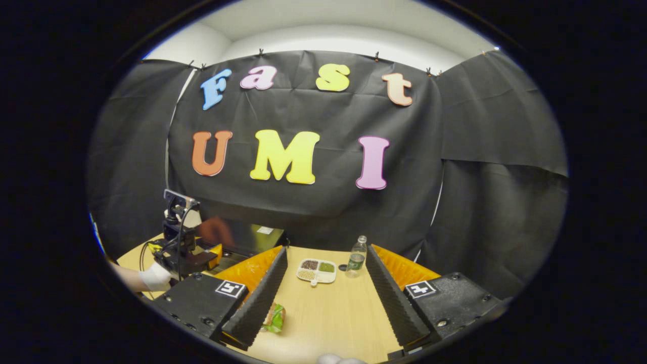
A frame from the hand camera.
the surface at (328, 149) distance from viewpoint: 0.77 meters
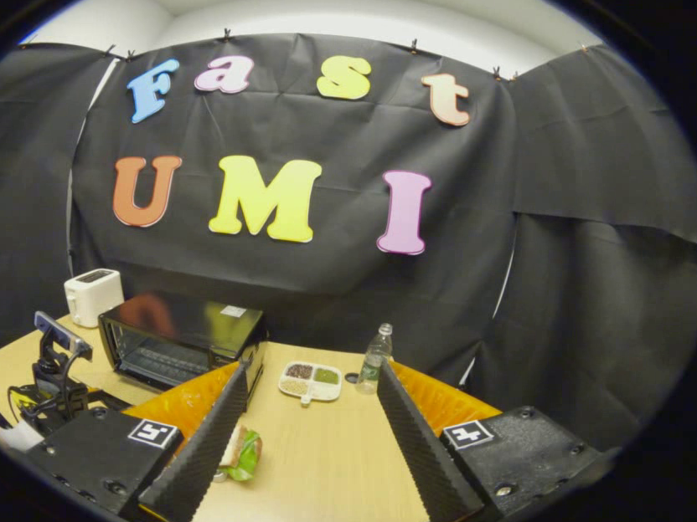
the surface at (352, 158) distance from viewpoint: 0.79 meters
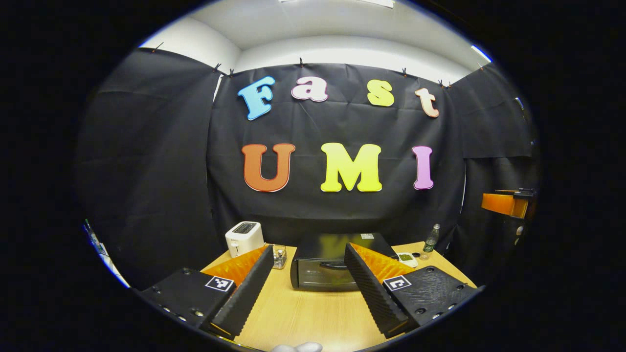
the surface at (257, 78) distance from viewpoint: 0.79 meters
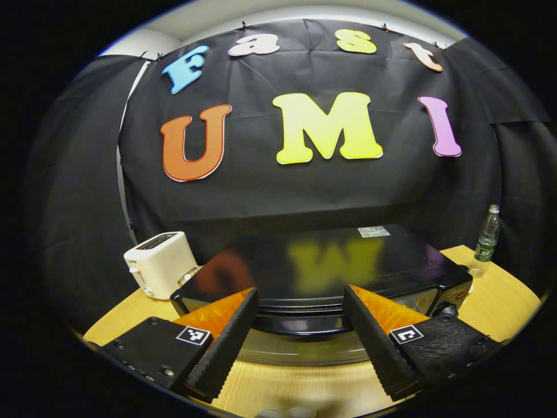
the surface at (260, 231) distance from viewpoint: 0.55 meters
